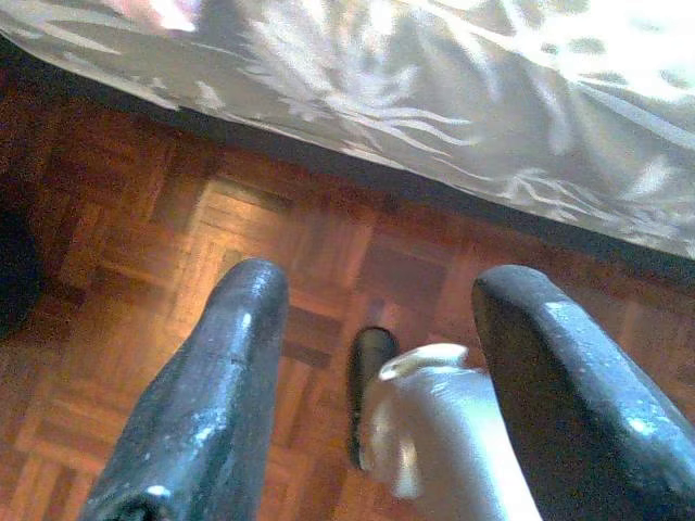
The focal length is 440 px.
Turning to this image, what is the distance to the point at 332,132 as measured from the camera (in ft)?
1.48

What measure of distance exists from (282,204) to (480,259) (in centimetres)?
31.5

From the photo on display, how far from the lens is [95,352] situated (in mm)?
704

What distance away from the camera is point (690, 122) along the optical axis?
0.917 feet

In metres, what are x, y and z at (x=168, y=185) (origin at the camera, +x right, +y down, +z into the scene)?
(-0.280, -0.114, 0.700)

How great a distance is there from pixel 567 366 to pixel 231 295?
5.7 cm

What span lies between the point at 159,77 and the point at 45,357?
1.723 ft

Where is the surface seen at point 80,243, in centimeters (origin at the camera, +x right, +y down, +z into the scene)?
(-42.7, -2.2, 71.1)

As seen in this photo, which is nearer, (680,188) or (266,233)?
(680,188)

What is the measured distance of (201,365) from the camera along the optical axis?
0.06 meters

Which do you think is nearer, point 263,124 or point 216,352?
point 216,352

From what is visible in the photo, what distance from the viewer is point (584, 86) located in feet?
0.93

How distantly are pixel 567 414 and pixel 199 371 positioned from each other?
0.05 meters

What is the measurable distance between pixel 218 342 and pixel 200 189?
2.210 feet

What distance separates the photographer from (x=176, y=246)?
69.7 cm

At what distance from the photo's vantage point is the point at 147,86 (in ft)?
1.58

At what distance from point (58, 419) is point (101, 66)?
1.846 ft

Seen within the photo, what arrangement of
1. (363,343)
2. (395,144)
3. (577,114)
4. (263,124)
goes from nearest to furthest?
(577,114)
(395,144)
(263,124)
(363,343)

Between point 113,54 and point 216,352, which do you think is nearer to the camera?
point 216,352

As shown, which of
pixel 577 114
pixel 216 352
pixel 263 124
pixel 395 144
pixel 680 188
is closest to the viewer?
pixel 216 352

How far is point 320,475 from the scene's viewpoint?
67.6cm

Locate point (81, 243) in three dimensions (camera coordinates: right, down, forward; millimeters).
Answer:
(-425, -22, 711)

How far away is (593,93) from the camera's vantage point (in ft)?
0.93
